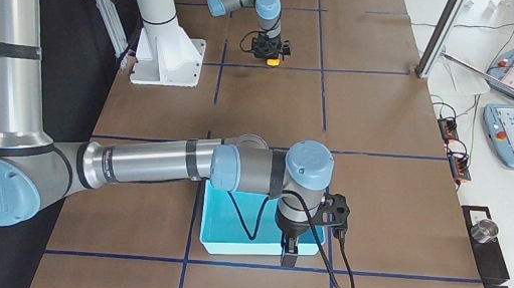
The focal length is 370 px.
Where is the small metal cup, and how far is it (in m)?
(484, 230), 1.086 m
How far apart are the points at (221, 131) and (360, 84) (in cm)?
56.8
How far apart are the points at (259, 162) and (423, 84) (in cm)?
108.5
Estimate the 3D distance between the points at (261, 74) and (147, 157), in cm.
83.8
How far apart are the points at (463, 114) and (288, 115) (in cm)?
70.8
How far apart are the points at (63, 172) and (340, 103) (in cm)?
98.2
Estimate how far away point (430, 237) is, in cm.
106.5
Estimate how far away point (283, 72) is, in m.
1.457
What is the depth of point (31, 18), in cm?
56.7
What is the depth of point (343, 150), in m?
1.240
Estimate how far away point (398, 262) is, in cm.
102.2
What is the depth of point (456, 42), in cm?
172.6
